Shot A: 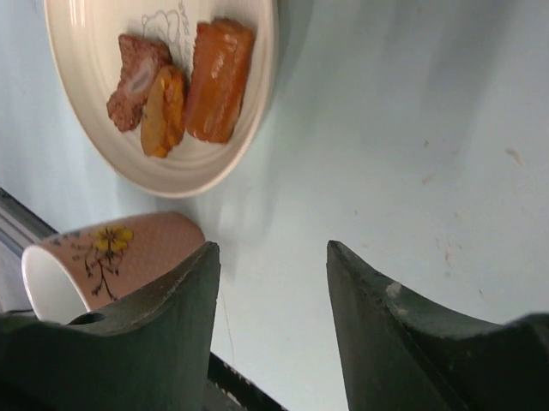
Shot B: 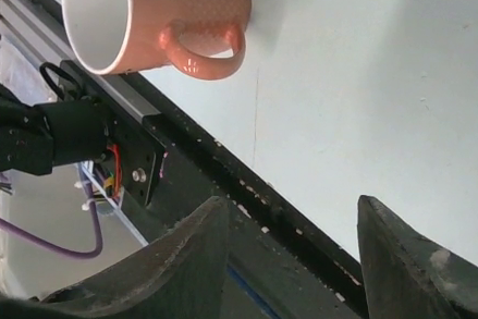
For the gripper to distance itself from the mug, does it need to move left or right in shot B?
Right
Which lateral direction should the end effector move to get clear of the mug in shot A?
Right
